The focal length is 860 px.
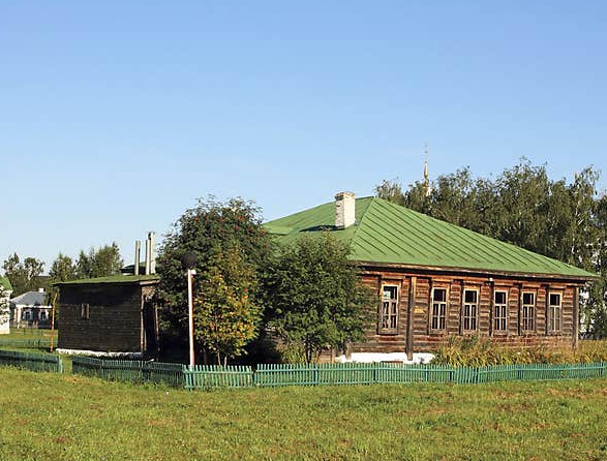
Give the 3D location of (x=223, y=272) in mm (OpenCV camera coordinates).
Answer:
(-2532, 1335, 27490)

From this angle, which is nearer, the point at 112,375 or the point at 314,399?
the point at 314,399

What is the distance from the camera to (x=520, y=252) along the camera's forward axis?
3975cm

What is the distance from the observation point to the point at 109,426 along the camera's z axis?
53.3 ft

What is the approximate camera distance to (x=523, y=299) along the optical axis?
3752 cm

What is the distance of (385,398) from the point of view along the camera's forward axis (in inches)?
846

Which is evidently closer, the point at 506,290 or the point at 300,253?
the point at 300,253

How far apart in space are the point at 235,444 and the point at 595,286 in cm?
4356

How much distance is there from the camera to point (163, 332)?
33693mm

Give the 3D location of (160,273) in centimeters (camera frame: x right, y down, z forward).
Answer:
(-496, 150, 3009)

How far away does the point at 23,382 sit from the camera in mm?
24475

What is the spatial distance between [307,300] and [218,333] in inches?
118

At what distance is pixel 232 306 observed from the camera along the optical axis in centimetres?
2643

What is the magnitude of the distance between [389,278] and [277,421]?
16.1 m

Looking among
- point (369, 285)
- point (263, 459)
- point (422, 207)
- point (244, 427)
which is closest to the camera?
point (263, 459)

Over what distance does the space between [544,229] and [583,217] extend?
2693mm

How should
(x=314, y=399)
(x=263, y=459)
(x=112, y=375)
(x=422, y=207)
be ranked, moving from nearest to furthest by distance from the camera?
1. (x=263, y=459)
2. (x=314, y=399)
3. (x=112, y=375)
4. (x=422, y=207)

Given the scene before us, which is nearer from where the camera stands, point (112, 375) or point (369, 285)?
point (112, 375)

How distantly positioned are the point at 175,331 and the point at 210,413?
1194cm

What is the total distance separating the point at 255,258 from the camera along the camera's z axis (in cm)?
2971

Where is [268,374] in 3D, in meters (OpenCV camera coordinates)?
(-0.99, 4.05, 24.17)

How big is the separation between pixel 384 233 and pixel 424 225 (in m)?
3.91

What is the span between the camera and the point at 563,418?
1865 centimetres
